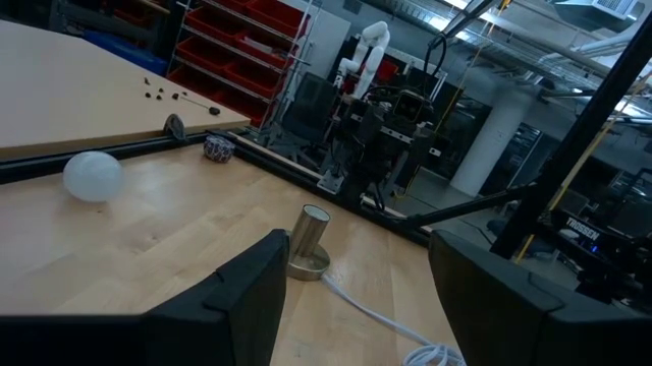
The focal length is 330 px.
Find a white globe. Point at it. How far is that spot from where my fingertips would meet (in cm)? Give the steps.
Where the fingertips would meet: pixel (359, 243), depth ≈ 11.0 cm
White globe: pixel (94, 169), depth ≈ 36.6 cm
Ahead = object depth − fingertip depth = 36.6 − 11.0 = 25.6 cm
Right of the fingertips ≈ -27.3 cm
Down from the fingertips ≈ -3.8 cm
Total distance = √(ahead² + right² + down²) = √(25.6² + (-27.3)² + (-3.8)²) = 37.6 cm
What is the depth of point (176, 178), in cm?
52.9
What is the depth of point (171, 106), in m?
0.897
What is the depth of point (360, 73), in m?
3.446
